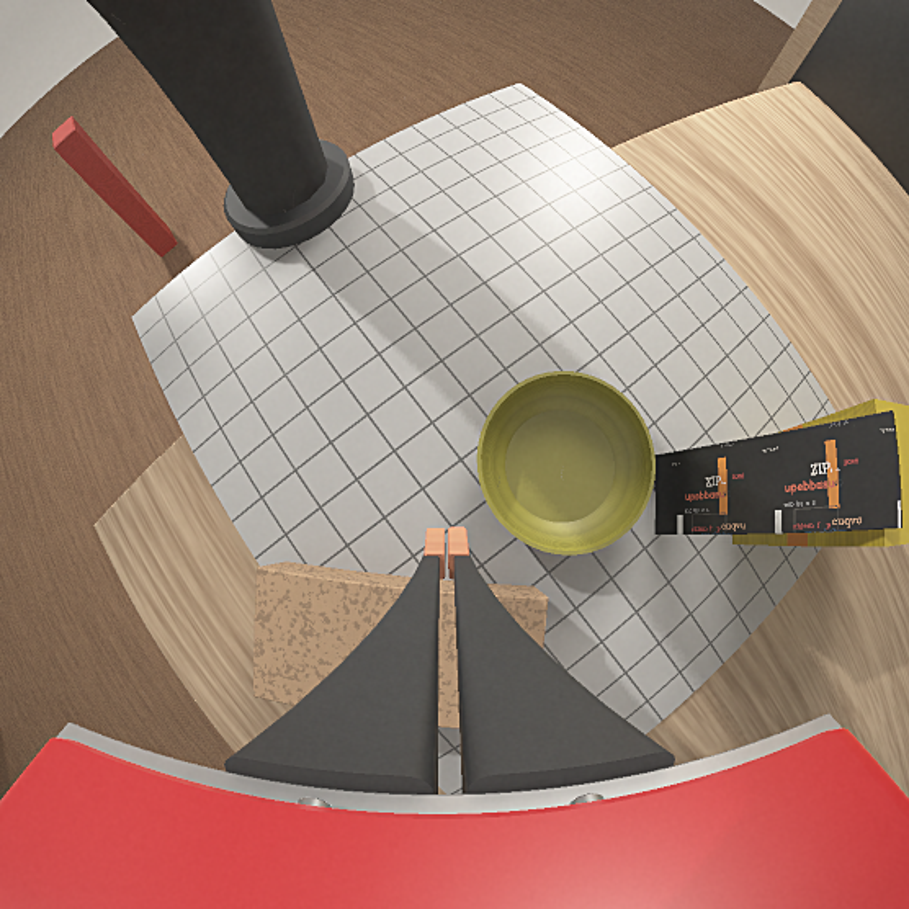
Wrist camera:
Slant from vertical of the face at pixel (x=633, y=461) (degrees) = 40
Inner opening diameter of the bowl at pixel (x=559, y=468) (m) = 0.085
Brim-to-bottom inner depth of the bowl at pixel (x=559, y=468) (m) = 0.019
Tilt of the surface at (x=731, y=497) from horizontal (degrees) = 66
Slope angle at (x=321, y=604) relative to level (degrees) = 0
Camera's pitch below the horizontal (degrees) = 81
